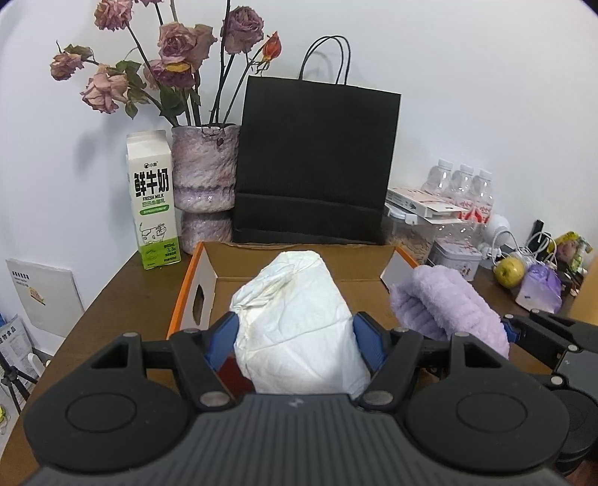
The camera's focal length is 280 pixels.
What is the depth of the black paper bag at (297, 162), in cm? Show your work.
True span: about 25.2 cm
Edge pixels: (237, 156), (390, 173)
Apparent span = sqrt((390 - 237)^2 + (173 - 156)^2) = 154 px
Distance from the camera = focal length * true span / apparent span = 280 * 25.2 / 154 = 45.8 cm
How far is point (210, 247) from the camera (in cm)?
41.5
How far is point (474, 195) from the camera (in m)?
0.550
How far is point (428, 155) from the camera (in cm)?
54.0
